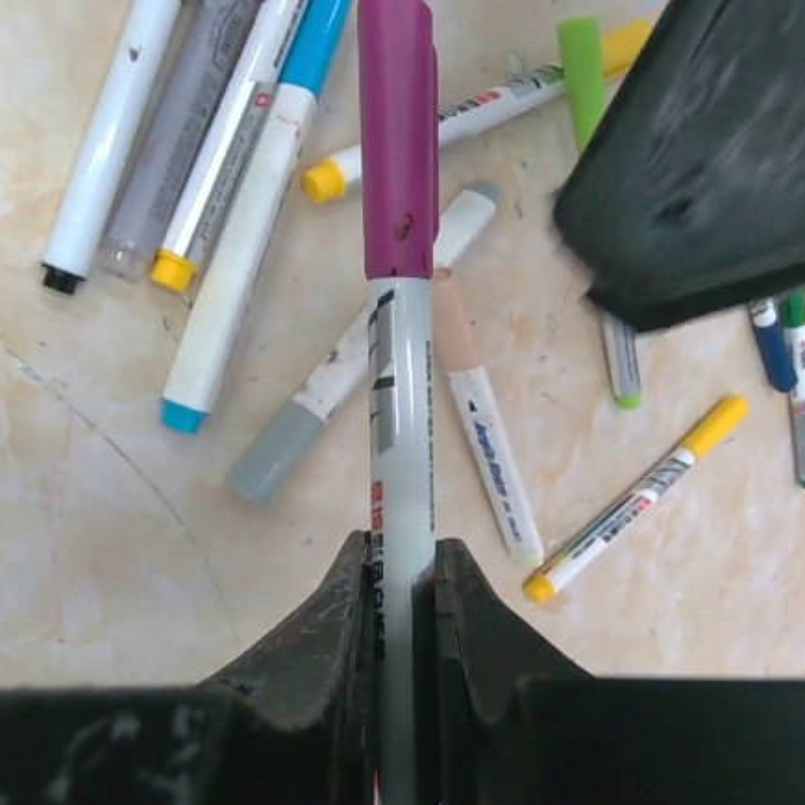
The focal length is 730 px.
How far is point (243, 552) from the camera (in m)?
0.213
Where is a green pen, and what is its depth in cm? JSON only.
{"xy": [578, 36], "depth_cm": 21.7}
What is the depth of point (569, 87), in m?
0.227
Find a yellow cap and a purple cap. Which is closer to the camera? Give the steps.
Yellow cap: pixel (731, 408), depth ≈ 33.2 cm
Purple cap: pixel (398, 60), depth ≈ 10.6 cm
Compare the depths: 10.6 < 33.2
Answer: purple cap
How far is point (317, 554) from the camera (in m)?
0.228
